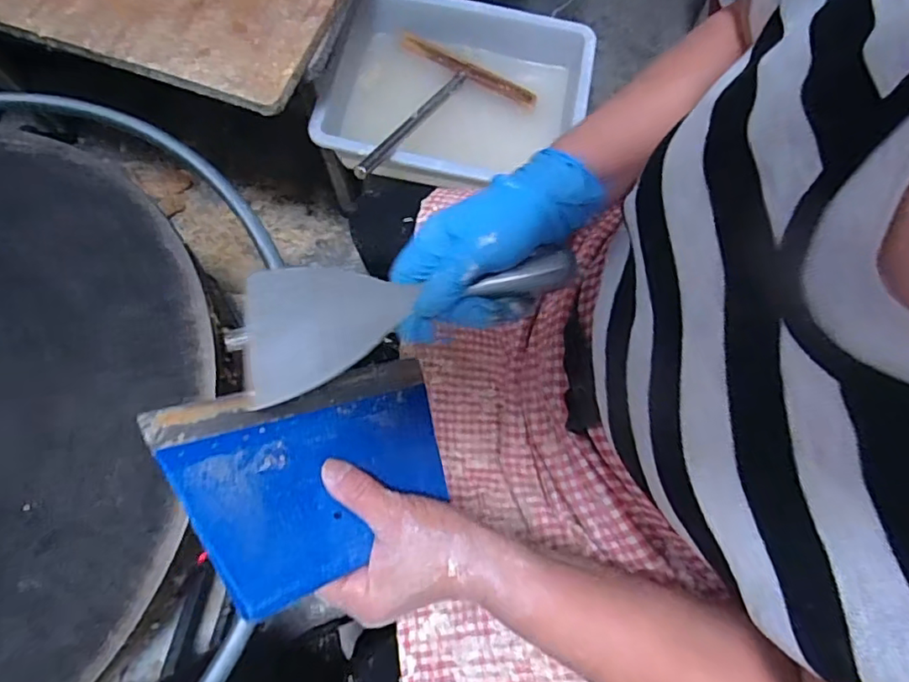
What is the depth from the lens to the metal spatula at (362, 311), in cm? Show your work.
Opposite edges: (246, 387), (572, 252)
True size across the line of sight: about 23.2 cm
Size in pixels = sqrt((572 - 246)^2 + (387 - 252)^2) = 353 px
Focal length: about 570 px
Depth = focal length * true size / size in pixels = 570 * 23.2 / 353 = 37.5 cm
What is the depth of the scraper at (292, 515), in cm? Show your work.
Opposite edges: (188, 523), (443, 467)
True size across the line of sight: about 16.5 cm
Size in pixels = sqrt((443 - 188)^2 + (523 - 467)^2) = 261 px
Depth = focal length * true size / size in pixels = 570 * 16.5 / 261 = 36.0 cm
